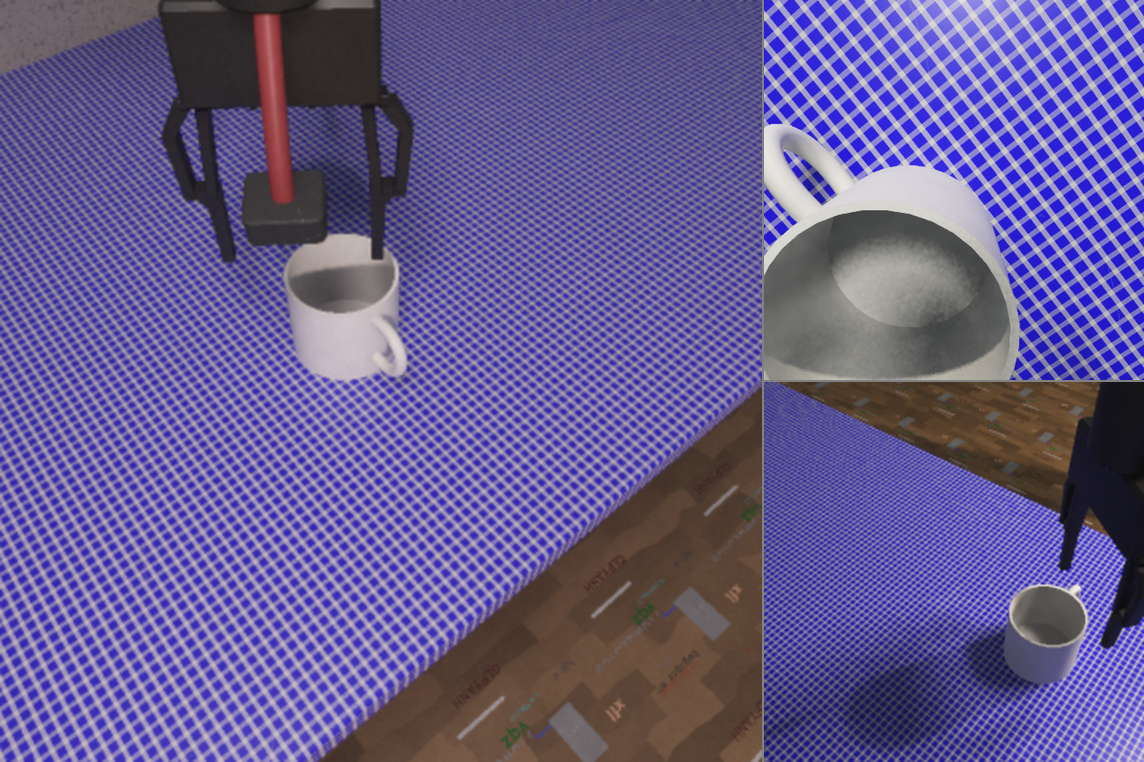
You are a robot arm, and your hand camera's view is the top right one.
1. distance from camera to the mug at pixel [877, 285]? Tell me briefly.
Roughly 205 millimeters.
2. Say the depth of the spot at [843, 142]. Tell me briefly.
Looks like 194 millimeters.
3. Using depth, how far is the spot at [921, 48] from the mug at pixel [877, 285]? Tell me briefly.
About 122 millimeters, straight-line.
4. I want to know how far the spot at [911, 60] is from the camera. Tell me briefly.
The camera is 186 millimeters from the spot at [911, 60].
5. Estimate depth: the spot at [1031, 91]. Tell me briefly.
About 188 millimeters.
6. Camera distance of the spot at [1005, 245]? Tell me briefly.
204 millimeters, roughly.
